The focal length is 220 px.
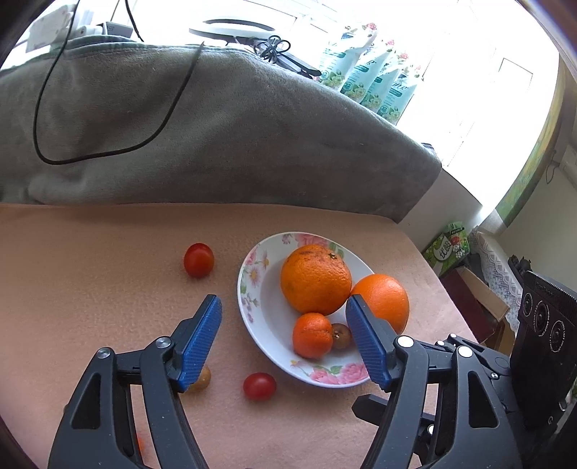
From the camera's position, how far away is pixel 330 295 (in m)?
0.187

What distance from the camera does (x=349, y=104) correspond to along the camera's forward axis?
9.08 inches

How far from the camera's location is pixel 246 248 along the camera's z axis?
0.253 metres

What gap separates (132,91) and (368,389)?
1.188 feet

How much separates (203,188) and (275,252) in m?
0.107

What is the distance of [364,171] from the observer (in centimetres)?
32.0

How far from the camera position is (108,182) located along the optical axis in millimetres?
171

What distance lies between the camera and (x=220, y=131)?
0.620ft

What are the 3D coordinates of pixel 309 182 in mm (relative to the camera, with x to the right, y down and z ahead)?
(34, -79, 298)

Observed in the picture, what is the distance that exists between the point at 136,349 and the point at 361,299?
16.9 centimetres

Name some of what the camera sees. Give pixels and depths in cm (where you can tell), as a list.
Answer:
- mandarin (312, 334): 16.5 cm
- longan (202, 379)

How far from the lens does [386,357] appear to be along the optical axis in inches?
2.60

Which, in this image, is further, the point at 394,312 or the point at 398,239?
the point at 398,239

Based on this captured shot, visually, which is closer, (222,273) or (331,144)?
(222,273)

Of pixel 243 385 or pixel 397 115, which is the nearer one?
pixel 243 385

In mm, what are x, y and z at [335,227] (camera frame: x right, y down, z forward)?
(80, -20, 344)

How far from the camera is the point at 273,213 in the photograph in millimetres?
302

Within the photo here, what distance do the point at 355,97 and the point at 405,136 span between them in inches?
7.00
